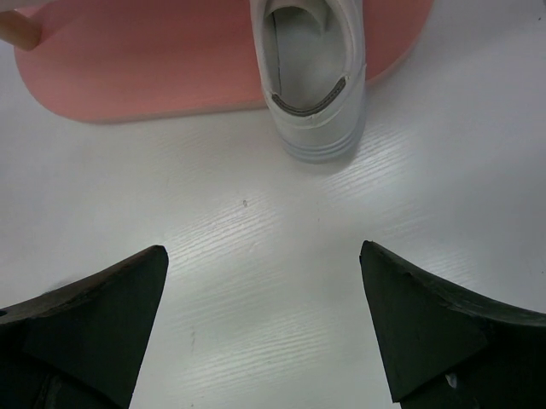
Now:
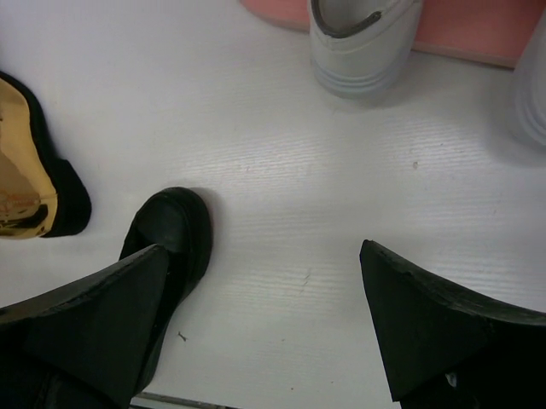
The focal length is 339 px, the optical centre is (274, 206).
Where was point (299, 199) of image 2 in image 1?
hidden
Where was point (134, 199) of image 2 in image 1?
hidden
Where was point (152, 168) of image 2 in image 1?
[28, 281]
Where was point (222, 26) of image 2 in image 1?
[56, 138]
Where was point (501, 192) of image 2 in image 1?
[316, 203]
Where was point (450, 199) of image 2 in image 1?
[280, 222]
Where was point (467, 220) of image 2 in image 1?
[300, 234]
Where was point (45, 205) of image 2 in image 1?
out of view
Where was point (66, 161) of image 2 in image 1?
out of view
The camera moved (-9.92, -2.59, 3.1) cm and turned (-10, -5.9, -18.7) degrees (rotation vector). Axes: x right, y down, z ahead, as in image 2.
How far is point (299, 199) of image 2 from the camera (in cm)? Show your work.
In image 1: hidden, so can't triangulate
Depth ≈ 30.4 cm
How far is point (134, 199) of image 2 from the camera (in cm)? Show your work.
In image 1: hidden, so can't triangulate
Depth ≈ 36.4 cm
